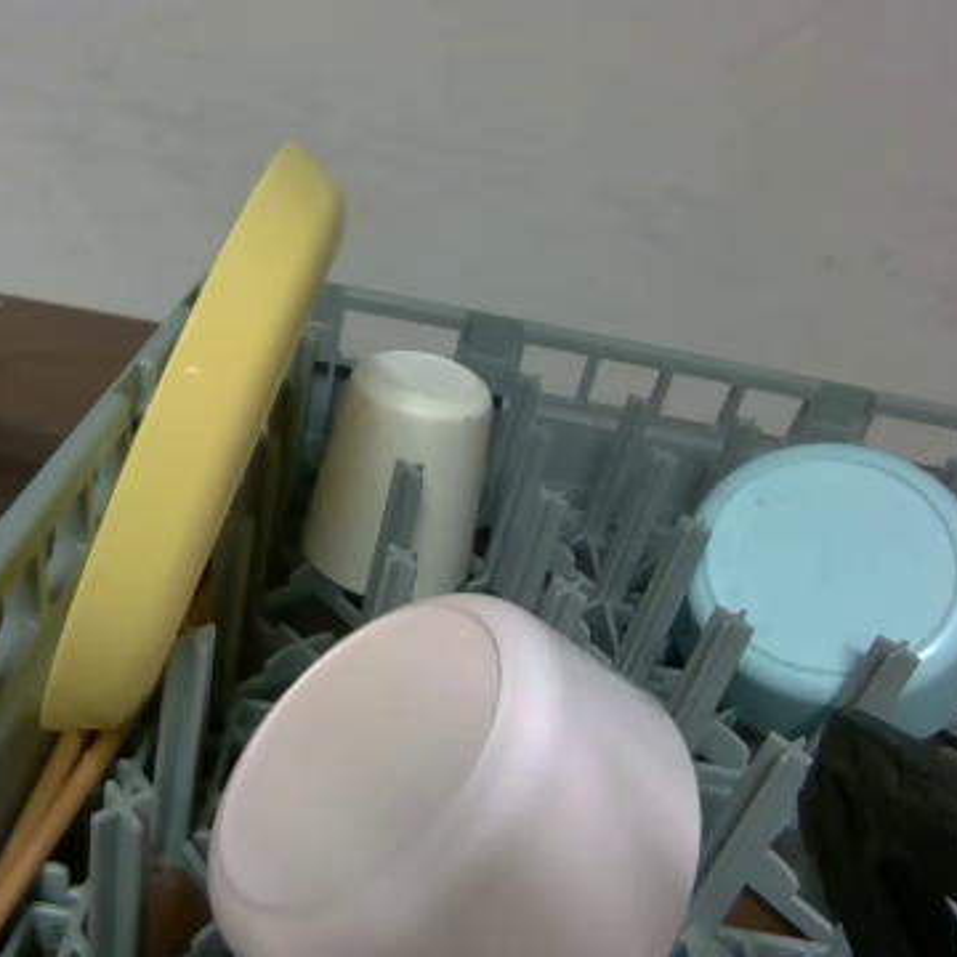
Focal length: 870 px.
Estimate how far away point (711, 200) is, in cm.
55.9
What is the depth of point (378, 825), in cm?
17.3
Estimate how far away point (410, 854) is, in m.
0.16
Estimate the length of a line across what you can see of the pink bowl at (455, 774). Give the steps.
Physical span: about 11.0 cm
Opposite edges: (232, 774), (695, 774)
Span in the image = 695 - 232 = 463 px
